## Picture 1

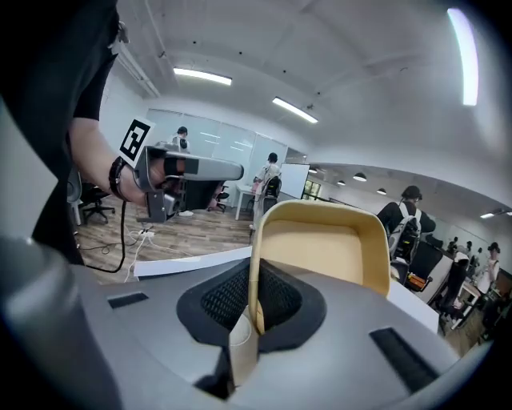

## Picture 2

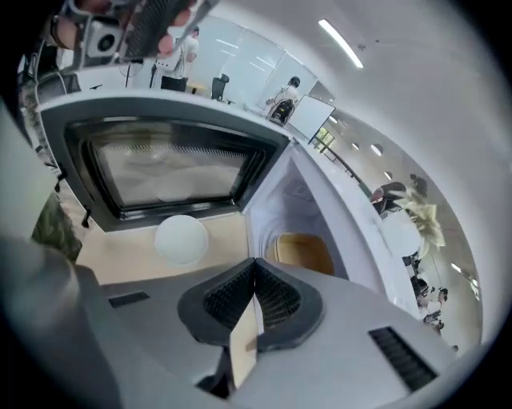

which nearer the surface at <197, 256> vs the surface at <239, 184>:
surface at <197, 256>
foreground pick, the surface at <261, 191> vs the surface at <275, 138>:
surface at <275, 138>
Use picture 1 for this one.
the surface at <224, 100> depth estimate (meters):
2.97
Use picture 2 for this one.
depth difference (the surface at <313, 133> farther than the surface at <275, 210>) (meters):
1.94
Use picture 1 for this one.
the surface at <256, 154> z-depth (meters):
3.74
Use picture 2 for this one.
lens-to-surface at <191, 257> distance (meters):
0.23
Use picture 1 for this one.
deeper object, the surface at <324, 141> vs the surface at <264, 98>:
surface at <324, 141>
